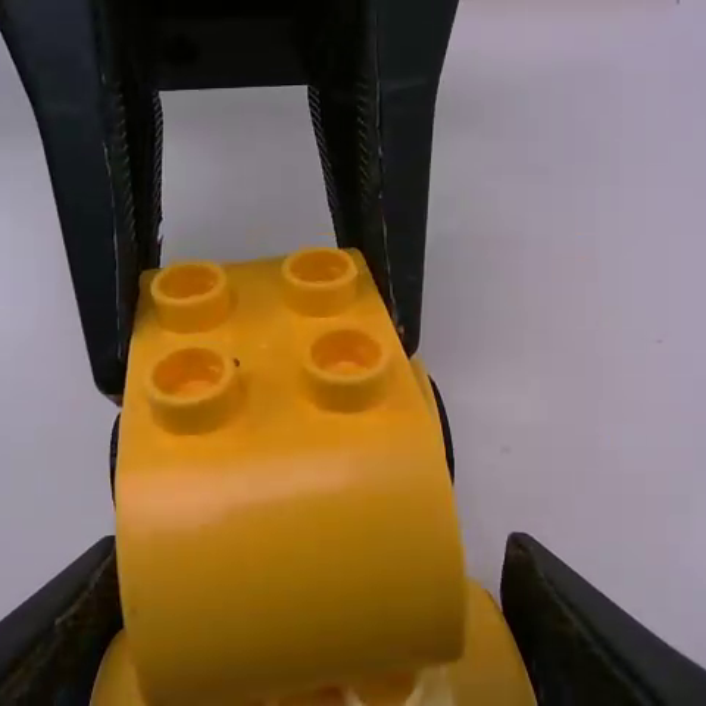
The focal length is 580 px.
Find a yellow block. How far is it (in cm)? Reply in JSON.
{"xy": [291, 558], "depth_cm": 5.7}
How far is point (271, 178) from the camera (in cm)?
20.8
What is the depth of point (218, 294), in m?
0.076
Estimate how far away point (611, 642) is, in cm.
6.1
